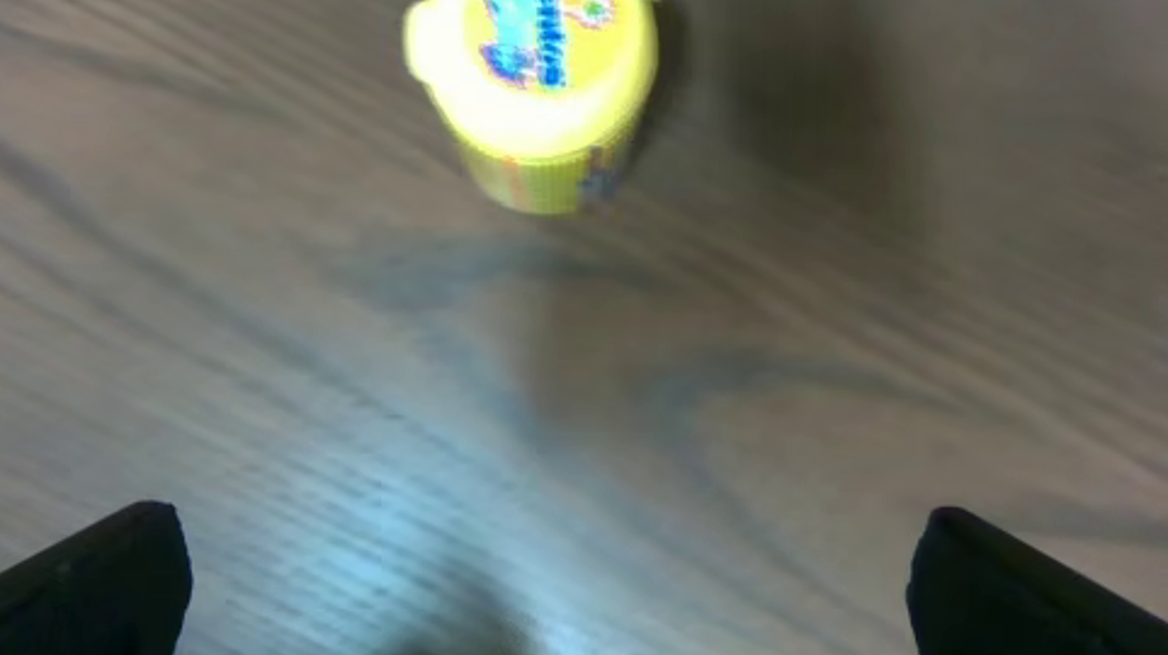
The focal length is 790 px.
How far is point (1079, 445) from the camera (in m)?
0.252
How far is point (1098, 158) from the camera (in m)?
0.265
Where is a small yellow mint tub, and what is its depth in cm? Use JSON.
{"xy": [533, 18], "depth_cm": 17.8}
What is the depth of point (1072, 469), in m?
0.251
